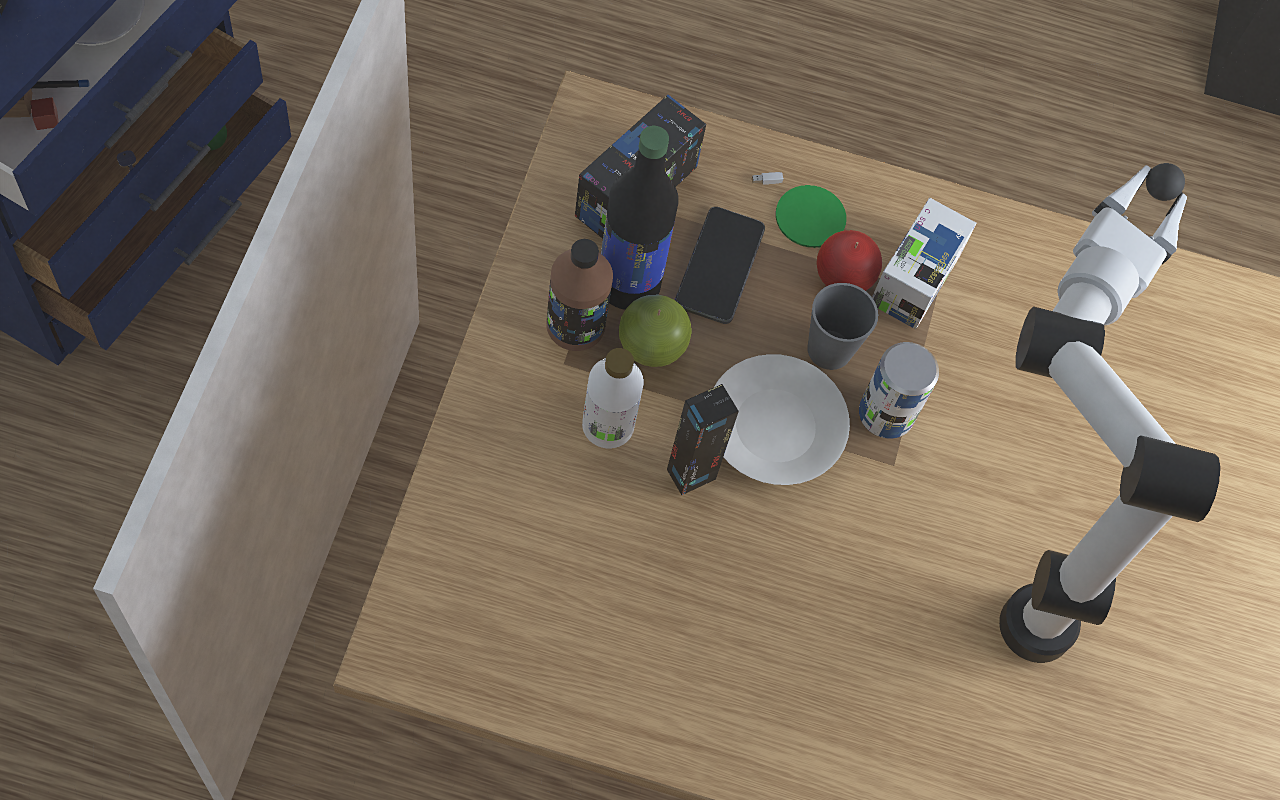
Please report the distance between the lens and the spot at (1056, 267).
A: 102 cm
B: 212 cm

B

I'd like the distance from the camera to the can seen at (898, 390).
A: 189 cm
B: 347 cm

A

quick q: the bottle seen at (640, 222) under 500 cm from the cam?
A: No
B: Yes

B

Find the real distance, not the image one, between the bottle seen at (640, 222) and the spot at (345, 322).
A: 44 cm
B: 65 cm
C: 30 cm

B

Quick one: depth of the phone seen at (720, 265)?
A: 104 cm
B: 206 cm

B

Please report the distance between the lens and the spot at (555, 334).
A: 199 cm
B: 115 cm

A

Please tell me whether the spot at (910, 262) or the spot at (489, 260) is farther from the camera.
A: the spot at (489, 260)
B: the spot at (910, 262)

A

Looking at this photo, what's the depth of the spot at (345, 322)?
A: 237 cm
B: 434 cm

A

